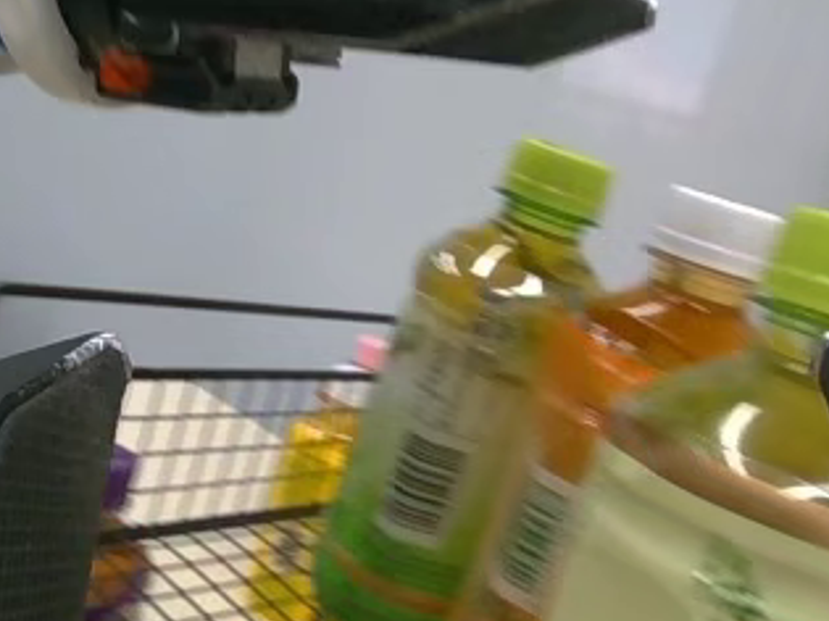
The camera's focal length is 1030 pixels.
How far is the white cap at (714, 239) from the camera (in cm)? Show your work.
Physical size ~ 1.6 cm
Endpoints: (706, 268), (727, 200)
Size in pixels = sqrt((727 - 706)**2 + (268 - 200)**2) = 71 px
Distance = focal length * physical size / size in pixels = 1030 * 1.6 / 71 = 23.2 cm
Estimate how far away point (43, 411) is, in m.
0.080
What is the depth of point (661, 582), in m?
0.154
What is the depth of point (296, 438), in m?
0.574
